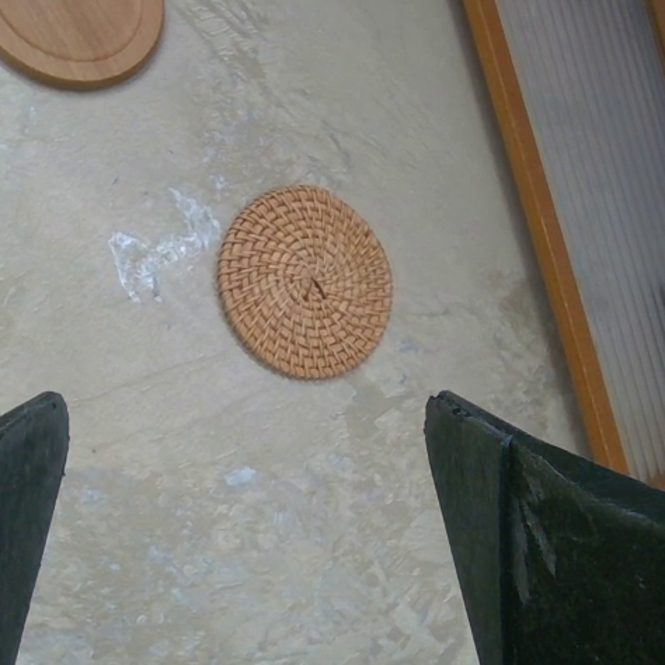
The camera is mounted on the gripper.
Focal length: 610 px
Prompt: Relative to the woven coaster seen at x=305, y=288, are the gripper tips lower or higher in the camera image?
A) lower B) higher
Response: A

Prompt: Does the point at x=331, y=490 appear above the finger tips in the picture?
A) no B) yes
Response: A

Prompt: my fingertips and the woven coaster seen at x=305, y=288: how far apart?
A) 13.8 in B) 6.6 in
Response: B

